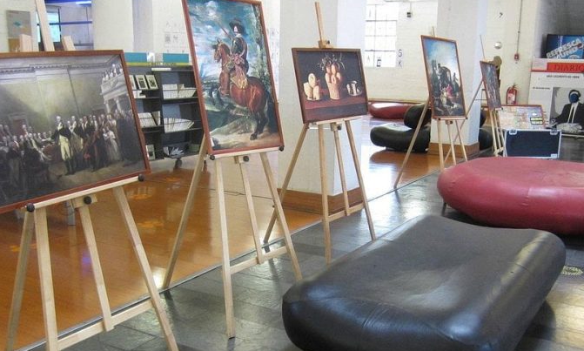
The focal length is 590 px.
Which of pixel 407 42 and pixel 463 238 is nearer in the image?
pixel 463 238

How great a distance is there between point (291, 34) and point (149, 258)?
7.14 ft

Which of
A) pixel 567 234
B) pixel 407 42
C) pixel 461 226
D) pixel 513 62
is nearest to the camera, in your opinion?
pixel 461 226

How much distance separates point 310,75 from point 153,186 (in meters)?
2.86

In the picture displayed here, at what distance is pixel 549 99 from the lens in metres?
11.1

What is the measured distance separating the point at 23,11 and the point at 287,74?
6822 mm

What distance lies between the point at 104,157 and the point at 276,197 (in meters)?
1.03

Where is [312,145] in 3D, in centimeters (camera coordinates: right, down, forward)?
(17, -26, 499)

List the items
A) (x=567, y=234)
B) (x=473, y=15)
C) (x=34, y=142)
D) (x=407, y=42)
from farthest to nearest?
(x=407, y=42)
(x=473, y=15)
(x=567, y=234)
(x=34, y=142)

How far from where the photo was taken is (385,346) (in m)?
2.19

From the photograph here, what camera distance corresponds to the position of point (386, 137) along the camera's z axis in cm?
868

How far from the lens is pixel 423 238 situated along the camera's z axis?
10.3 feet

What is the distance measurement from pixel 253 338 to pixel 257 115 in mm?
1198

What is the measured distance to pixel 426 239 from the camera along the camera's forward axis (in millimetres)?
3118

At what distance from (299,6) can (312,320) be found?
3.11m

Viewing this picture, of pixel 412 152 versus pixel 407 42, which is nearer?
pixel 412 152

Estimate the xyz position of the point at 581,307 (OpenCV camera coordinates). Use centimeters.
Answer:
(156, 71, 314)

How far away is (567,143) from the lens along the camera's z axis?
9.95 meters

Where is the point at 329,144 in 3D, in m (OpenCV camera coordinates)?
(0.31, -0.26, 4.91)

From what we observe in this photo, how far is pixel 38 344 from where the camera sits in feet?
8.64

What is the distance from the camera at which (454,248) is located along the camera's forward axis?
9.76ft

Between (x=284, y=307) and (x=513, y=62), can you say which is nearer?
(x=284, y=307)

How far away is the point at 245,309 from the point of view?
3064 millimetres
